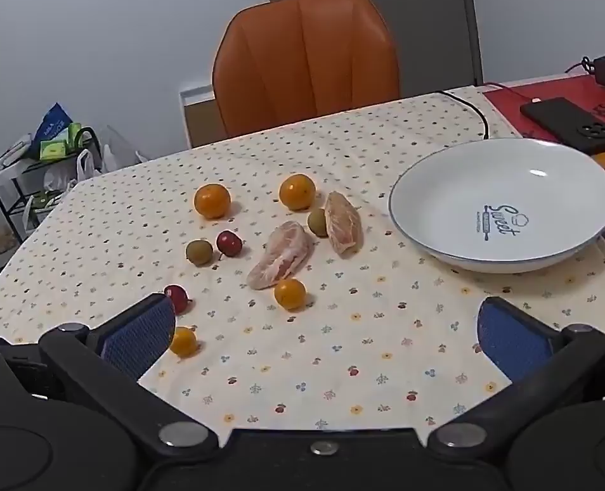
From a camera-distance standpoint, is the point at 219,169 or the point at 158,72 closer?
the point at 219,169

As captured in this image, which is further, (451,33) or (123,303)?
(451,33)

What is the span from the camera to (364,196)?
51.8 centimetres

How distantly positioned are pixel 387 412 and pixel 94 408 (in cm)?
25.4

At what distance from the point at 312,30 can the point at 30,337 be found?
1.016m

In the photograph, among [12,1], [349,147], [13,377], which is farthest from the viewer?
[12,1]

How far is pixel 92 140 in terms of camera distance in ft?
6.661

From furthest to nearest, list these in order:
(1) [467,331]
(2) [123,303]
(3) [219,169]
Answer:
1. (3) [219,169]
2. (2) [123,303]
3. (1) [467,331]

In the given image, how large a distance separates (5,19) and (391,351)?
96.06 inches

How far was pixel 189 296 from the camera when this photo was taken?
1.454ft

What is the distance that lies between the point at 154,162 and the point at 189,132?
1.376 metres

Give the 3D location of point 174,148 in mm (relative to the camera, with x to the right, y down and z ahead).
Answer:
(-635, -465, 2233)

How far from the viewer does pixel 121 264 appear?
0.521m

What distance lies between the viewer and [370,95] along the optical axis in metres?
1.125

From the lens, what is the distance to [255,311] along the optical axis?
15.99 inches

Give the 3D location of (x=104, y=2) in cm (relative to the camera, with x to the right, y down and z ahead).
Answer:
(-92.5, -107.8, 182.0)

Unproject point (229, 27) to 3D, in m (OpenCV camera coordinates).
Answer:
(-0.201, -0.580, 1.164)

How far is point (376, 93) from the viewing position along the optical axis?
1.107 metres

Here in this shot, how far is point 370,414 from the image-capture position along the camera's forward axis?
0.965ft

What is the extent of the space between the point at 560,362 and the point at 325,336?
11.48 inches

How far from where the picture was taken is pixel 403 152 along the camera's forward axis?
0.583m

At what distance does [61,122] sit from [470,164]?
7.146 feet

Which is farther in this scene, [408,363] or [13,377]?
[408,363]
